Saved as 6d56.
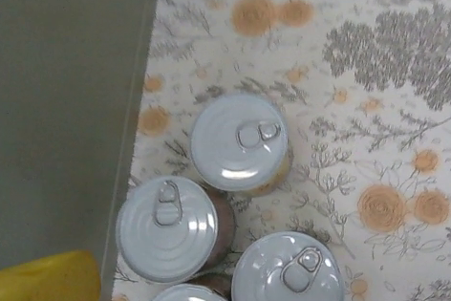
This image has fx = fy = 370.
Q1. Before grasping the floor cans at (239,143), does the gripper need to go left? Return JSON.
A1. {"value": true}

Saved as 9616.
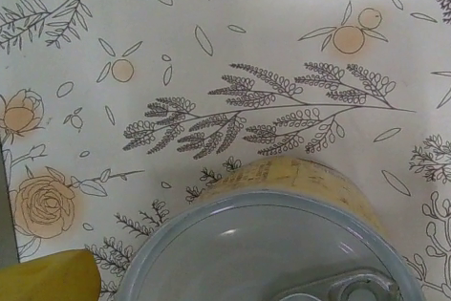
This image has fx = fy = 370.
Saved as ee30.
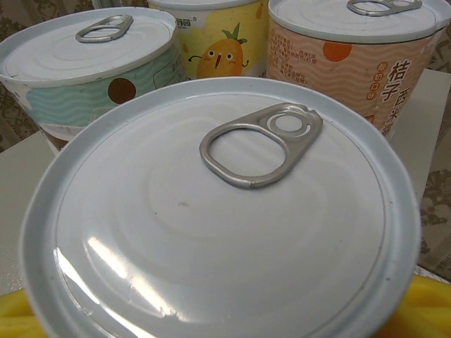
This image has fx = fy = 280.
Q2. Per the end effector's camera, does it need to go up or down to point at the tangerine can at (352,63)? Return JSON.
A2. {"value": "up"}

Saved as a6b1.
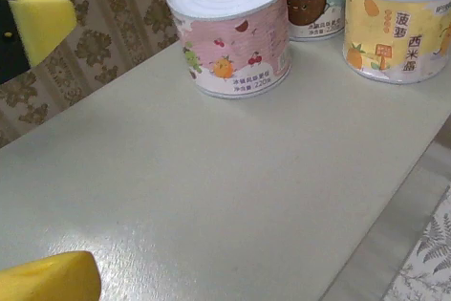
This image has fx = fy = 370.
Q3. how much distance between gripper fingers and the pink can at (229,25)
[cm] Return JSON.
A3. {"value_cm": 15.3}

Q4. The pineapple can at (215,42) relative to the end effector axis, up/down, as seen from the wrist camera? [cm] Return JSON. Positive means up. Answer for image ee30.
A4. {"up_cm": 7.1}

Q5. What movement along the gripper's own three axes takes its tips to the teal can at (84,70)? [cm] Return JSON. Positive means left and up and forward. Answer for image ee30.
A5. {"left_cm": 5.0, "up_cm": 6.3, "forward_cm": 3.1}

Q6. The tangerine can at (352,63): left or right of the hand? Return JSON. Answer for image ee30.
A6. {"value": "right"}

